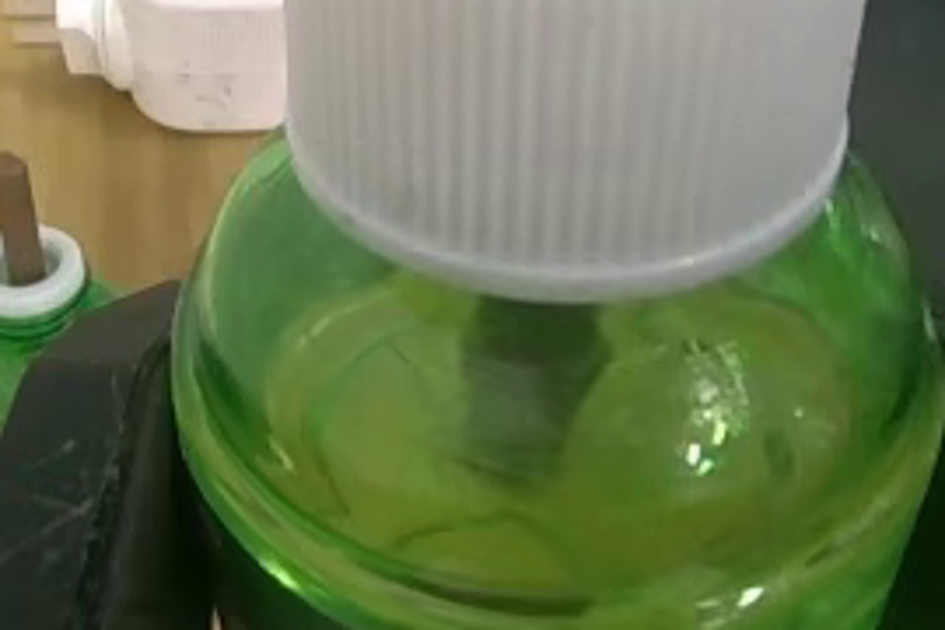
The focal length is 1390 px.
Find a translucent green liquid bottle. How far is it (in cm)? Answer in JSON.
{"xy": [628, 617], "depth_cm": 6.4}
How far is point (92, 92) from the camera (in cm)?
37.5
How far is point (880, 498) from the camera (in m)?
0.069
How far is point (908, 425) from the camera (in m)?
0.071
